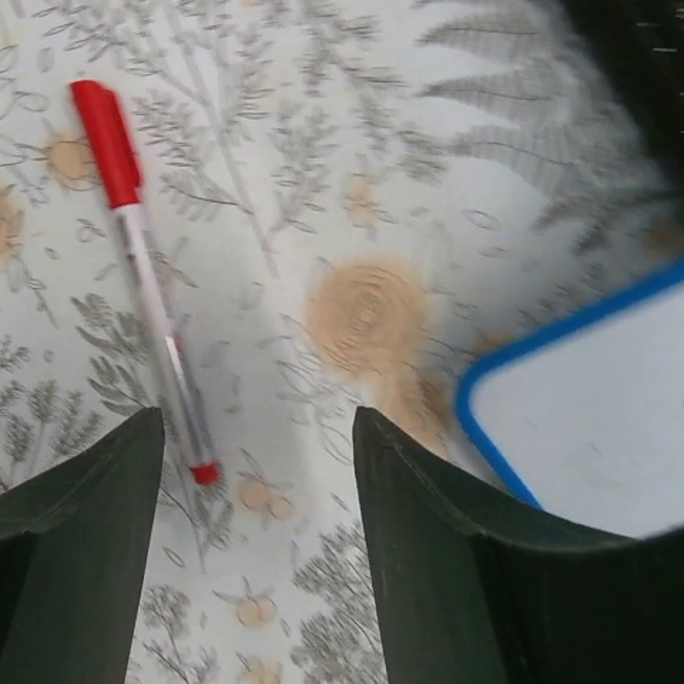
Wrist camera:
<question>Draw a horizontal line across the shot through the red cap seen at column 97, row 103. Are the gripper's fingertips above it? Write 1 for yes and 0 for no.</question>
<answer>0</answer>
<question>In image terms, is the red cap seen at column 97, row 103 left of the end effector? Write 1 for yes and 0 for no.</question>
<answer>1</answer>
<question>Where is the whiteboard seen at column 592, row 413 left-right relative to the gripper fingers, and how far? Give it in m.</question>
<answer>0.103 right</answer>
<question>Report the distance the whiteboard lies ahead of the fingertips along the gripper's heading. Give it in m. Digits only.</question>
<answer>0.015</answer>
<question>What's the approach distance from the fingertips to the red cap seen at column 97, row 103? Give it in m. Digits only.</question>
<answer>0.097</answer>
